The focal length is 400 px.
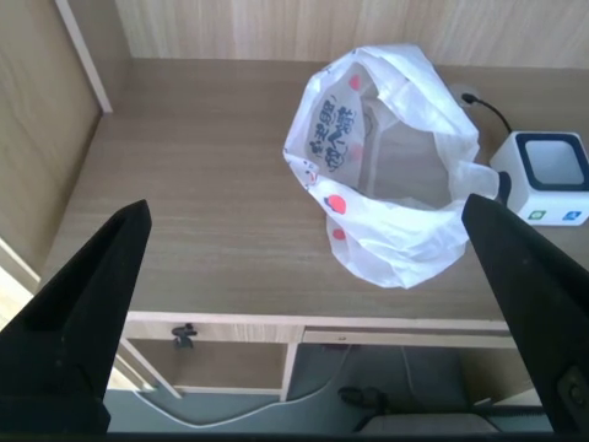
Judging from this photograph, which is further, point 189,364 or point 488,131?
point 189,364

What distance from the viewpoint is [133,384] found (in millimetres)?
923

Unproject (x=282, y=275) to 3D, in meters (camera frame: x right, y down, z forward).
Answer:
(-0.016, 0.065, 0.481)

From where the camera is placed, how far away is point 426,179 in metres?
0.572

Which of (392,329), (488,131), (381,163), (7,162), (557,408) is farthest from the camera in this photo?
(488,131)

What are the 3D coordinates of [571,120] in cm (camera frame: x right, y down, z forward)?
(43.8, -15.9, 67.7)

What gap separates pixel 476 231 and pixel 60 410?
11.4 cm

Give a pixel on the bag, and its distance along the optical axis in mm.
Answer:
(390, 184), 565 mm

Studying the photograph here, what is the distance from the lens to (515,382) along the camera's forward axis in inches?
35.04

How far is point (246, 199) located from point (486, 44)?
1.617 ft

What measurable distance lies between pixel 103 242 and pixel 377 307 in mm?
406

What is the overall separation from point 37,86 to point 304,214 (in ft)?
1.191

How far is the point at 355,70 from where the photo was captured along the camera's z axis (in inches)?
21.20

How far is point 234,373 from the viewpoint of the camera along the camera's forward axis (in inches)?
38.46

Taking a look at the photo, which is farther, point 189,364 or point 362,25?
point 189,364

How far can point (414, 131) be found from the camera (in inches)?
24.11

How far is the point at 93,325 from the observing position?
3.34 inches

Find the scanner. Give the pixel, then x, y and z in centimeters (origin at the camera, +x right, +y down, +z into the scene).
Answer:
(549, 178), at (31.3, -5.2, 52.5)

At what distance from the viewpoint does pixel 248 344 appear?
40.17 inches
